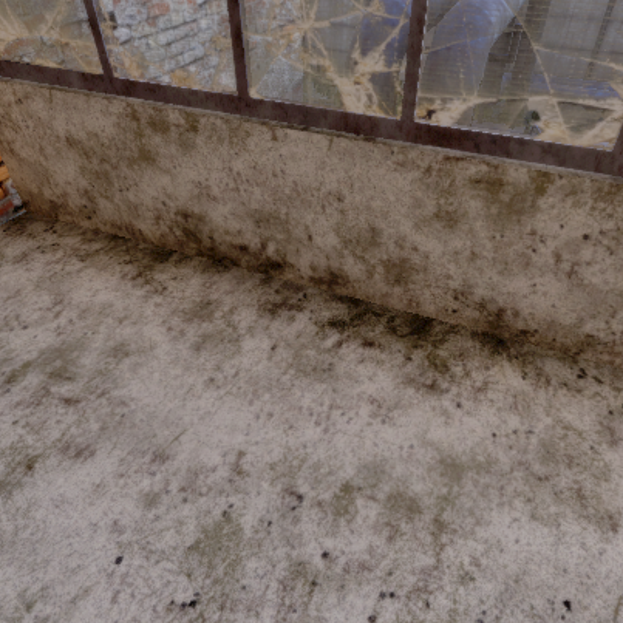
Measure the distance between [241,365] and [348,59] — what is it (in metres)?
4.24

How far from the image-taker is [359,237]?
228 cm

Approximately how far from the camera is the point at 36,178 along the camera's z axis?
302 cm

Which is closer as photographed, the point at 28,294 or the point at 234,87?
the point at 28,294

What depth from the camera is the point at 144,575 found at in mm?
1501

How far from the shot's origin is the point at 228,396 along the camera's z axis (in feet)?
6.67

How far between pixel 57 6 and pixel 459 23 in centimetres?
355

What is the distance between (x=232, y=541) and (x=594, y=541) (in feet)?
3.80

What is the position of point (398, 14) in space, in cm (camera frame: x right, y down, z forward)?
(90, -304, 515)

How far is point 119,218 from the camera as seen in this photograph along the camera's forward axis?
291 centimetres

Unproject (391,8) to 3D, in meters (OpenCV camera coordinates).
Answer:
(0.84, -3.11, 5.15)

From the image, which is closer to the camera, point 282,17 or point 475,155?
point 475,155

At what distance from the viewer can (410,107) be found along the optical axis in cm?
185

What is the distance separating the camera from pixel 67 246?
2.93m

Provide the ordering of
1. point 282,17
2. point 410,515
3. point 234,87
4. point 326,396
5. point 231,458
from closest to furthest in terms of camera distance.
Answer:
point 410,515
point 231,458
point 326,396
point 234,87
point 282,17

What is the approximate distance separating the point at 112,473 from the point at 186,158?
1.47 metres

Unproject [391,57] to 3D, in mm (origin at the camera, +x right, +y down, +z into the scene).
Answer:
(832, -2583, 5105)

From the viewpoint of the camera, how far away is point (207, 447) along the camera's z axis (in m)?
1.85

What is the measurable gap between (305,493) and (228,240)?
1.45 m

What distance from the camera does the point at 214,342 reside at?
89.9 inches

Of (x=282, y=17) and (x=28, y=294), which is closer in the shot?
(x=28, y=294)

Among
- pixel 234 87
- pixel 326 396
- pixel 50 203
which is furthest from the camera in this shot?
pixel 234 87

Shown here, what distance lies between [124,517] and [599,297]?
1.95 metres
